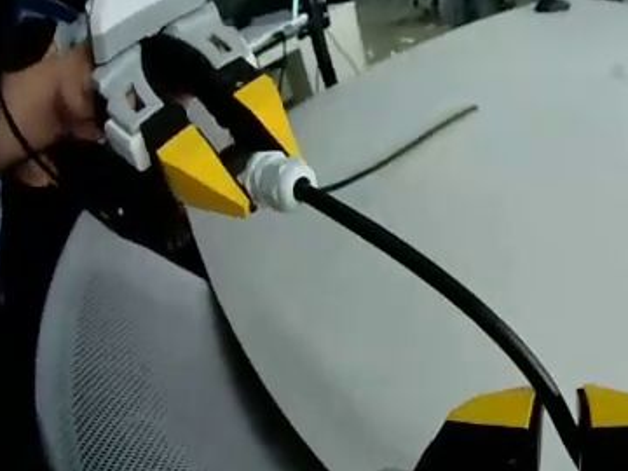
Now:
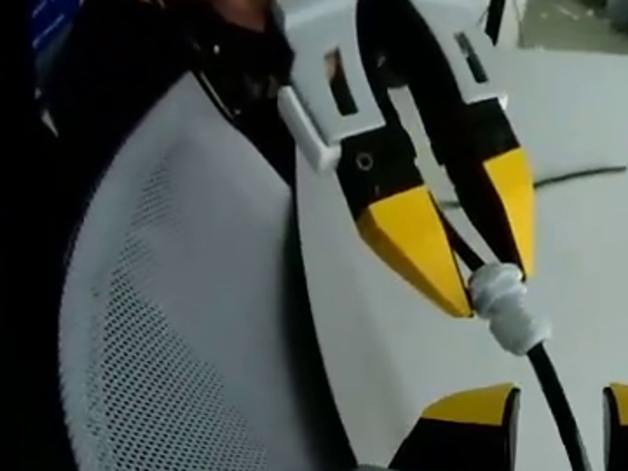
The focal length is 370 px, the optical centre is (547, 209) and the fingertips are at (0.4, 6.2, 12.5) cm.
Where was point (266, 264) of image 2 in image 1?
[207, 351]
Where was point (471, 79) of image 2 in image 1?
[219, 54]
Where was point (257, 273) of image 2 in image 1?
[199, 356]
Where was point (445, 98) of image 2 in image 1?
[208, 77]
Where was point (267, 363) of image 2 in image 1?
[232, 428]
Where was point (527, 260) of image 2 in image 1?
[292, 147]
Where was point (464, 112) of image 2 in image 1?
[221, 77]
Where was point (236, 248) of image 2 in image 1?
[173, 341]
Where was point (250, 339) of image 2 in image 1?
[209, 411]
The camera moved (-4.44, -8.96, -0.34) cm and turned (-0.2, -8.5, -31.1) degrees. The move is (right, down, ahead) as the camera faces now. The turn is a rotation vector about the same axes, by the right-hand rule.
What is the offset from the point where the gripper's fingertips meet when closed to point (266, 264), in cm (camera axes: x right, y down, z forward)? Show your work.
In image 1: (207, 351)
Lens distortion: too large to triangulate
Estimated depth ≈ 23.8 cm
Right of the camera ≈ -23.2 cm
Down from the camera ≈ 4.6 cm
From the fingertips = (right, down, depth) - fingertips = (-23.2, 4.6, 23.8) - (0.4, 6.2, 12.5) = (-23.6, -1.6, 11.3) cm
Between the fingers? no
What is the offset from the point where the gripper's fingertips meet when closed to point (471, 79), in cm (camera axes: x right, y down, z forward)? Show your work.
In image 1: (219, 54)
Lens distortion: too large to triangulate
Estimated depth ≈ 13.8 cm
Right of the camera ≈ -3.0 cm
Down from the camera ≈ -5.1 cm
From the fingertips = (right, down, depth) - fingertips = (-3.0, -5.1, 13.8) - (0.4, 6.2, 12.5) = (-3.4, -11.3, 1.3) cm
Between the fingers? no
